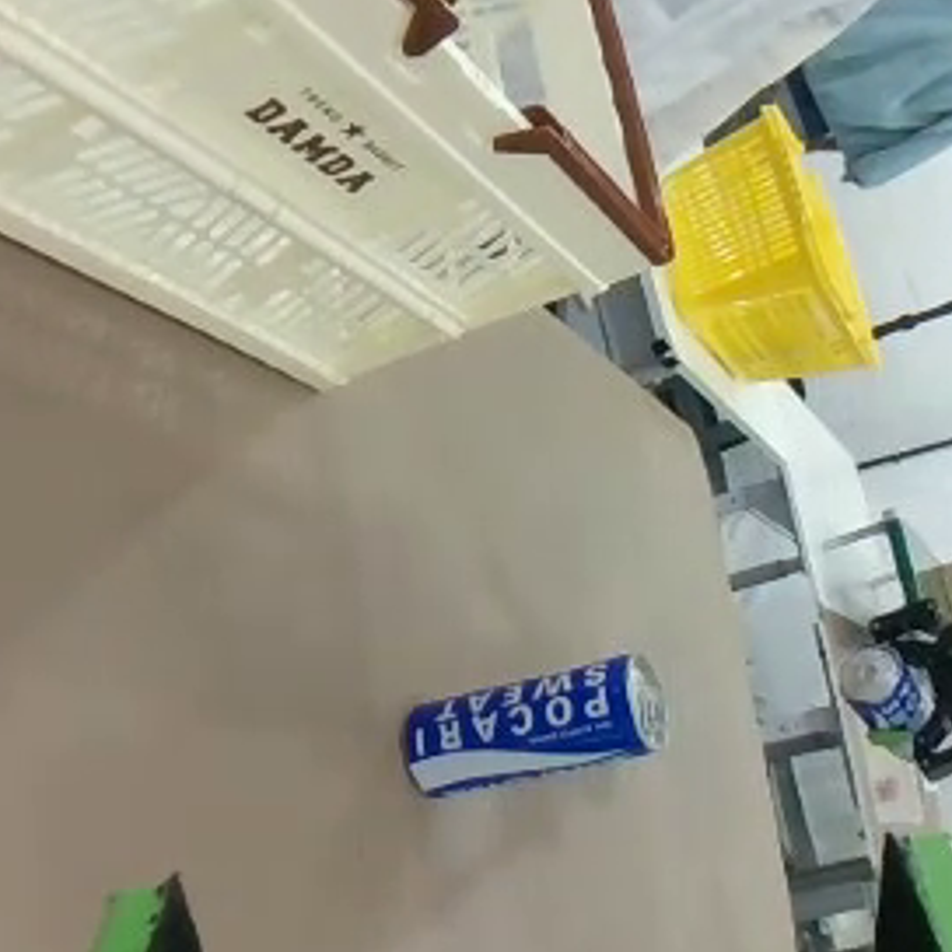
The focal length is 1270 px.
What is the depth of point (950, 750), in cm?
91.0
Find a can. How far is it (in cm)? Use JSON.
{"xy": [593, 715], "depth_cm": 61.5}
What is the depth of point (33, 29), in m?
0.368
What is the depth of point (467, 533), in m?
0.804
